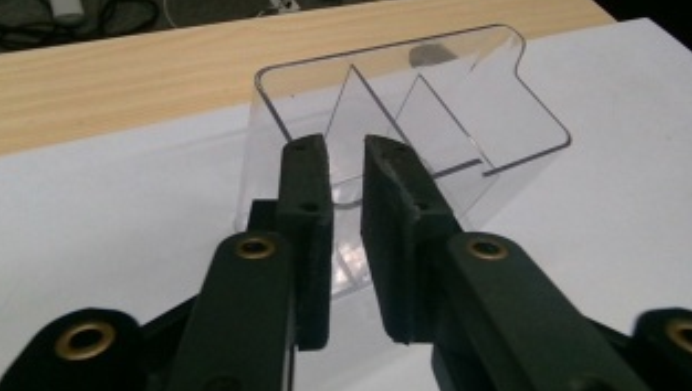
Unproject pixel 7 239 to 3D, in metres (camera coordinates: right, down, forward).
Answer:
(-0.155, 0.020, 0.209)

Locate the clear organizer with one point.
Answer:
(418, 115)

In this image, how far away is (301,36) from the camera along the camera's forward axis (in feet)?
1.207

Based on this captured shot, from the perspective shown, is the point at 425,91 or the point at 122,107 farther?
the point at 122,107

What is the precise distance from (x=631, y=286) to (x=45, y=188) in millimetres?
325

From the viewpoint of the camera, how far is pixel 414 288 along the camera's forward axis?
8.5cm

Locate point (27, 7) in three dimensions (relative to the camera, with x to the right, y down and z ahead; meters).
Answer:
(-0.798, -0.471, 1.120)

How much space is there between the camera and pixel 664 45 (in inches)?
18.08

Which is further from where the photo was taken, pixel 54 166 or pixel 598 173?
pixel 598 173

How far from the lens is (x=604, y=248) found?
0.990ft

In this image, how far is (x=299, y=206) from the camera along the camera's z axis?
8.5 centimetres

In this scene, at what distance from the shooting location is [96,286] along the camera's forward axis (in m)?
0.210

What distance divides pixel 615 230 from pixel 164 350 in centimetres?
31.2

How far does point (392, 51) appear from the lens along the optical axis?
0.652ft

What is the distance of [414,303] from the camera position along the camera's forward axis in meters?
0.086

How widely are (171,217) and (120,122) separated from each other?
0.288 feet

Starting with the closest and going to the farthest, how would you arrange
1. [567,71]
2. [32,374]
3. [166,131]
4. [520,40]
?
[32,374] < [520,40] < [166,131] < [567,71]

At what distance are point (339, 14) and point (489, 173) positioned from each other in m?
0.261
